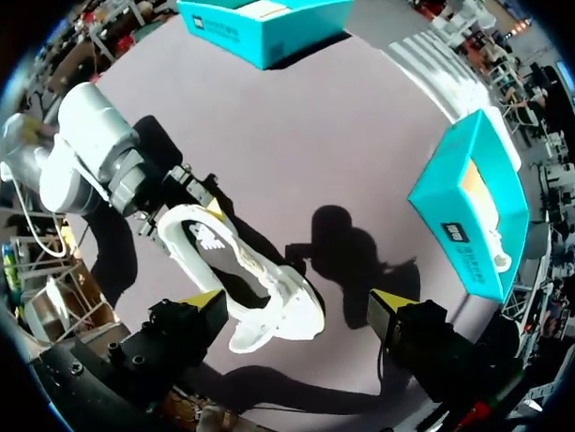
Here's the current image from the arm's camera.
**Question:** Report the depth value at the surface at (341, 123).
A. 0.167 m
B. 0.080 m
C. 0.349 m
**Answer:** C

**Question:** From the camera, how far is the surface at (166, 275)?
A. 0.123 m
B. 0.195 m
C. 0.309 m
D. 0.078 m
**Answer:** C

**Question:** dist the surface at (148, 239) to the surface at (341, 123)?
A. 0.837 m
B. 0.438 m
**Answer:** B

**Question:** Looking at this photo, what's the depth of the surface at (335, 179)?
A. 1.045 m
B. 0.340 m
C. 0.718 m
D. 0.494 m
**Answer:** B

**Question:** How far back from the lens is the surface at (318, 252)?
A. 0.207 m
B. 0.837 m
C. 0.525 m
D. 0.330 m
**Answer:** D

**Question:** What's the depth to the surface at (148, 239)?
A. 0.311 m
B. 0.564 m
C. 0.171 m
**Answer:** A

